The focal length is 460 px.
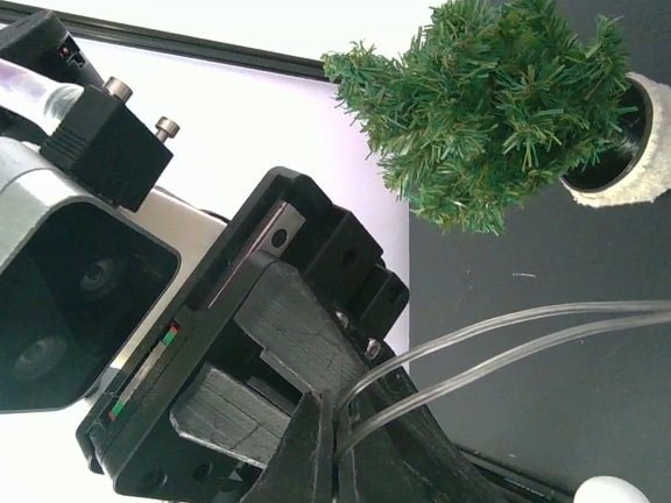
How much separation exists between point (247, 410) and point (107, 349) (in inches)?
1.36

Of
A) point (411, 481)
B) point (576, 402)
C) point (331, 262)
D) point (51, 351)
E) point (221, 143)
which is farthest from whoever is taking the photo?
point (221, 143)

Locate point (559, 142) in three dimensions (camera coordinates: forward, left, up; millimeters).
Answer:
(294, -143, 69)

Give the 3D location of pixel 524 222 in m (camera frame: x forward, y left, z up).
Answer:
(0.572, -0.235, 0.035)

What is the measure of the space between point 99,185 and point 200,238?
0.157ft

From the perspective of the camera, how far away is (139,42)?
2.773 ft

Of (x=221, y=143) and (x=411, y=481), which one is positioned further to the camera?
(x=221, y=143)

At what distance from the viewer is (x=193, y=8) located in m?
0.80

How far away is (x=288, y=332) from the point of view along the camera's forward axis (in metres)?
0.11

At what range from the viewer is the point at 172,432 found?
115mm

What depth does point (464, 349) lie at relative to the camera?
678mm

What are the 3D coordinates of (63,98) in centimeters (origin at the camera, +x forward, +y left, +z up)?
(9.2, 5.6, 3.2)

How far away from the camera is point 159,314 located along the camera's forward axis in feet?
0.44

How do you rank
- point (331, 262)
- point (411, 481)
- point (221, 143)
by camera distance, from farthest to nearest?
1. point (221, 143)
2. point (331, 262)
3. point (411, 481)

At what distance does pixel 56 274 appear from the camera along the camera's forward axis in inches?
2.94

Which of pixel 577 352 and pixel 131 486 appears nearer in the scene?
pixel 131 486

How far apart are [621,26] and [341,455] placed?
0.54 metres

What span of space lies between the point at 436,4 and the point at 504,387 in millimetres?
634

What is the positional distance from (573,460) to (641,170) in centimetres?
29.8

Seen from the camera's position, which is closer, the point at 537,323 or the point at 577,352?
the point at 577,352

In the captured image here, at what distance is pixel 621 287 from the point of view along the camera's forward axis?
0.43 meters

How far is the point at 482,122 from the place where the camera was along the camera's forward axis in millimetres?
303

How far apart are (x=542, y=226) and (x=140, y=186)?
1.747ft
